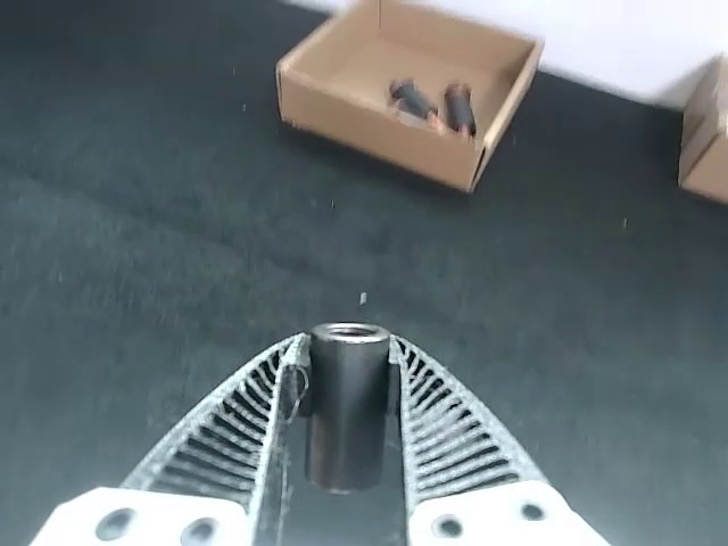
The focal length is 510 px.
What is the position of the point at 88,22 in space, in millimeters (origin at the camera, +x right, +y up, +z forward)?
(-244, 213, 434)

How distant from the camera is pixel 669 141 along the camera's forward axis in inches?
16.10

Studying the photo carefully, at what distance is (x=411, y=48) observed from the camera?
0.445m

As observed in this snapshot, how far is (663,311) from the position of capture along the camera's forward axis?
30.5 cm

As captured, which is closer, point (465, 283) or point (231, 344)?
point (231, 344)

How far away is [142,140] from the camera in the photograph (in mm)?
351

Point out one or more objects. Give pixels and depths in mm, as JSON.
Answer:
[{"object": "box", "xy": [342, 80], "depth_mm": 408}, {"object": "dark metal sleeve", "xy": [347, 398], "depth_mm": 121}]

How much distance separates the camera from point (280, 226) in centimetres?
31.6

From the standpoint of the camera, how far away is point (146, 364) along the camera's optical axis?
0.829ft

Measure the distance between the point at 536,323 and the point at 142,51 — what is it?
14.49 inches

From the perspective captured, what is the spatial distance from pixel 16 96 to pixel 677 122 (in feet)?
1.676

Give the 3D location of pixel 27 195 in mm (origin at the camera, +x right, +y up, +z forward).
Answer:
(-212, 48, 312)

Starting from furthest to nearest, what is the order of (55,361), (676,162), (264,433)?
(676,162)
(55,361)
(264,433)

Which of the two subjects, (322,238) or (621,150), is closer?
(322,238)

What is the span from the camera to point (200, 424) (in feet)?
0.307

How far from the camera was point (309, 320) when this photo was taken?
27.8 centimetres

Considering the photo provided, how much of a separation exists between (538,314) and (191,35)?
1.192 ft

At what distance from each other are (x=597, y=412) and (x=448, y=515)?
21.4 cm
